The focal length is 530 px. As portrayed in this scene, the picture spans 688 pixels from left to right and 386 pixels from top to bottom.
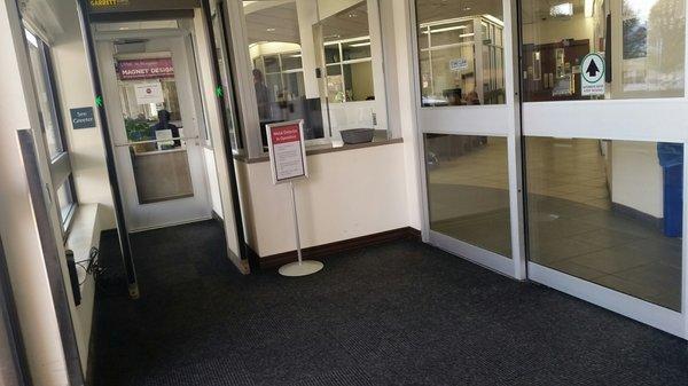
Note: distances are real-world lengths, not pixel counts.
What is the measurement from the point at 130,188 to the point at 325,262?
3.03 metres

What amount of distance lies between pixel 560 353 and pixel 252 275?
8.25 feet

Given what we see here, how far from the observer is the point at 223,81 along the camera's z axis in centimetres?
438

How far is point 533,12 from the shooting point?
3.32 meters

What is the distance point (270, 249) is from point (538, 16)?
8.99 feet

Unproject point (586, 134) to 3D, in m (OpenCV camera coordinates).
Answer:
(1.42, -0.34, 3.08)

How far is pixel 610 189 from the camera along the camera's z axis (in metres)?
3.31

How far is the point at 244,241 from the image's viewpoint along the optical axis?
445cm

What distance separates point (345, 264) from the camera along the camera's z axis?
4.46 meters

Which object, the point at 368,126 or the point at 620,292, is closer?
the point at 620,292

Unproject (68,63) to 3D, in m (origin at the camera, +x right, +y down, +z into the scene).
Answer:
(-3.07, -1.44, 5.86)

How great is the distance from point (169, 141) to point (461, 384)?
16.1ft

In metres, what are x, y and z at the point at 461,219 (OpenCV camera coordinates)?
(1.02, 0.23, 4.55)

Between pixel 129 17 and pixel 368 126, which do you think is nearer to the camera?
pixel 129 17

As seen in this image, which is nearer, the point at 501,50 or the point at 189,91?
the point at 501,50

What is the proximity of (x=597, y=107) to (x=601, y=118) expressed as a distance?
0.07 m

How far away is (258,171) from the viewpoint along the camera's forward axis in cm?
439

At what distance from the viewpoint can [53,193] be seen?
9.55 ft

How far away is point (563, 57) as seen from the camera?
3.14m

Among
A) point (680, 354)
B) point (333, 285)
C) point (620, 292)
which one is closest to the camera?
point (680, 354)

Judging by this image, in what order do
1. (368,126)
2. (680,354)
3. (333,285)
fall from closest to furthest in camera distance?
(680,354) < (333,285) < (368,126)

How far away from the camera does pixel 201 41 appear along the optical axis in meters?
4.43

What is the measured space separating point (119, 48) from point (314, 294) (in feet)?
13.0
